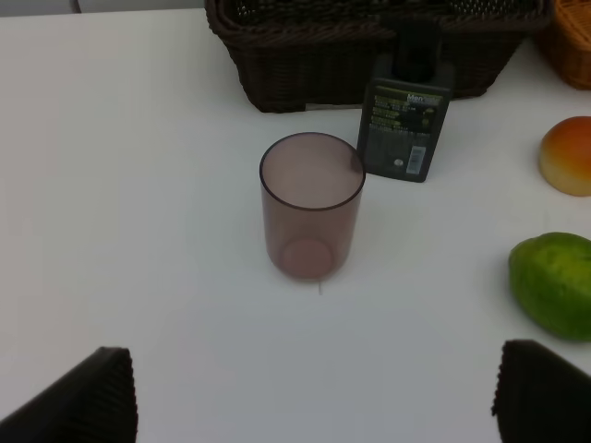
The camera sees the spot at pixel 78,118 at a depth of 51.3 centimetres.
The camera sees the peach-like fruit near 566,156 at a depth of 46.5 centimetres.
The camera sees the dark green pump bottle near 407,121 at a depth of 43.1 centimetres.
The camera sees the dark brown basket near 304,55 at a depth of 46.7 centimetres.
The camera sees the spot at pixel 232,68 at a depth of 56.7 centimetres.
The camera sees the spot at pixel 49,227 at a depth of 43.9 centimetres.
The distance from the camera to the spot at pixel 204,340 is 38.8 centimetres.
